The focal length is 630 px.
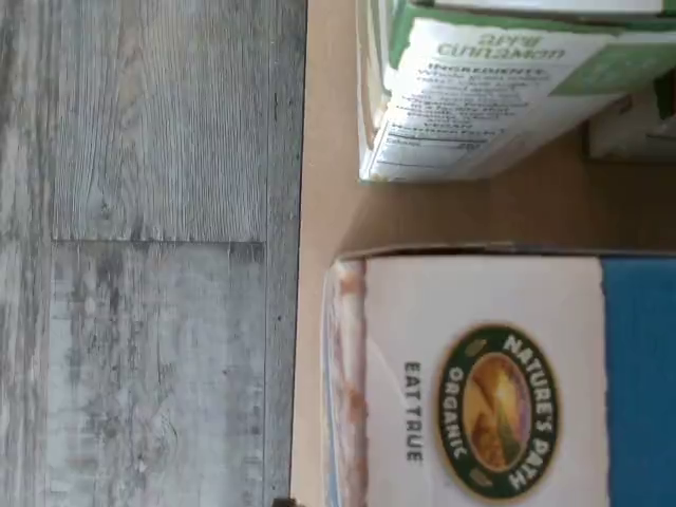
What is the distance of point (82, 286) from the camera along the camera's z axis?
395 millimetres

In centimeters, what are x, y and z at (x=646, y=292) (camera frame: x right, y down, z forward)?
(5.2, 0.5, 11.2)

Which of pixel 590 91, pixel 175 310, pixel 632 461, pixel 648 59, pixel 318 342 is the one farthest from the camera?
pixel 175 310

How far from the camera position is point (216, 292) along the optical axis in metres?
0.394

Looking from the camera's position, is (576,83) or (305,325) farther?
(305,325)

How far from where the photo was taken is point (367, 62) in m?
0.207

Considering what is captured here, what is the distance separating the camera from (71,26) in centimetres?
40.2

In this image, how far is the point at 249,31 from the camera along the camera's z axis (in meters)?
0.400

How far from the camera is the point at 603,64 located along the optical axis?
136 millimetres

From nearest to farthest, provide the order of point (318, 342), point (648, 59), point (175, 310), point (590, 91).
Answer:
1. point (648, 59)
2. point (590, 91)
3. point (318, 342)
4. point (175, 310)

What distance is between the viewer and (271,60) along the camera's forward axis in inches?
15.70

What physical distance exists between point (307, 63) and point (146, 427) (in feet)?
0.774

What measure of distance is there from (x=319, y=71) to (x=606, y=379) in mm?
244

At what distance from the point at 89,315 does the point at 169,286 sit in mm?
52

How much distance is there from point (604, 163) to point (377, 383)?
0.806ft

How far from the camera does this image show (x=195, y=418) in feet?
1.284

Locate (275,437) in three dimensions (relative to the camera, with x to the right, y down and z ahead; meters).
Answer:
(-0.044, 0.106, 0.391)

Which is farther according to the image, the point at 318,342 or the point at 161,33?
the point at 161,33

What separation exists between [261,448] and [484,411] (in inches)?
11.96

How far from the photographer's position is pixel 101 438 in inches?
15.41

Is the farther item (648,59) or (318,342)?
(318,342)

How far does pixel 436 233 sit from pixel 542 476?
8.25 inches

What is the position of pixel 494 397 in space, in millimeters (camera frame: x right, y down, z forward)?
(25, 23, 109)
